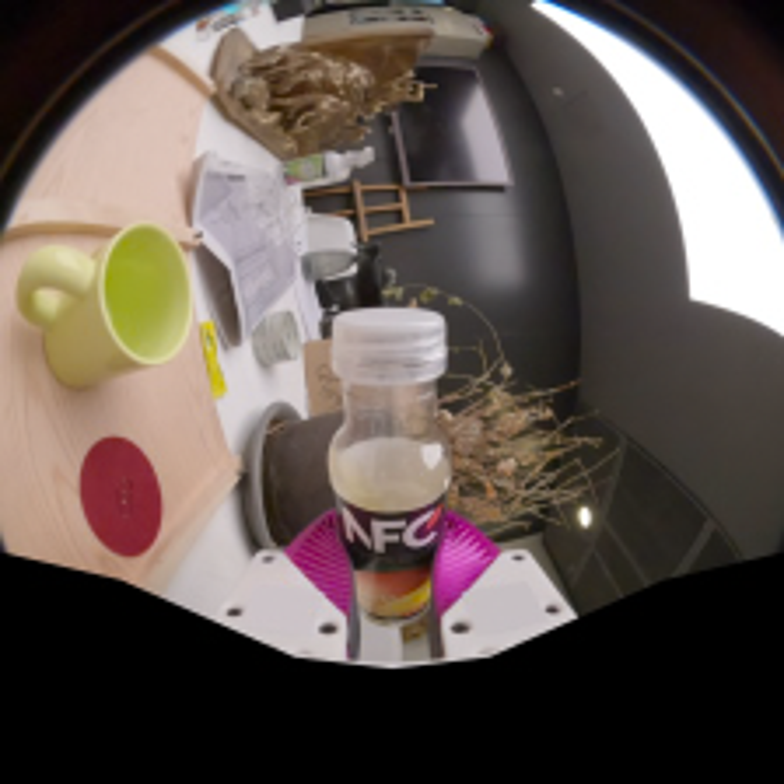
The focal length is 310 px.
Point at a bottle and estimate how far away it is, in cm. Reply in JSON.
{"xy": [390, 467], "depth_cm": 9.5}
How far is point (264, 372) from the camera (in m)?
0.468
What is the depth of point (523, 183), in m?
2.003
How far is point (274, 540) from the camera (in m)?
0.367
